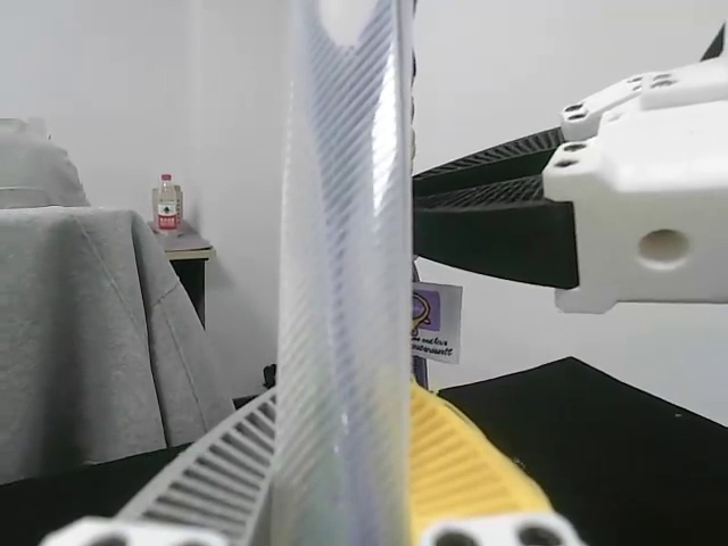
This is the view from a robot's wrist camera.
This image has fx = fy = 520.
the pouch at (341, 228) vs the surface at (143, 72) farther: The surface at (143, 72).
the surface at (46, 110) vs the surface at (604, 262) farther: The surface at (46, 110).
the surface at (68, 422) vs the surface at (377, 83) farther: The surface at (68, 422).
